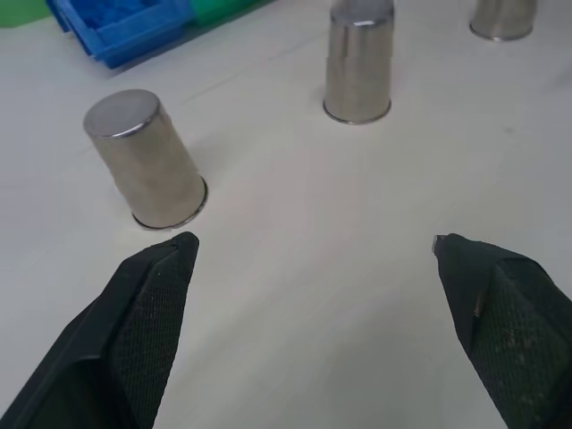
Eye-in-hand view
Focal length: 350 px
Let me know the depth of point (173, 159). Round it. Maybe 9 inches.
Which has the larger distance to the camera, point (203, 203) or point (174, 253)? Farther: point (203, 203)
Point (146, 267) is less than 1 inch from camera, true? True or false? False
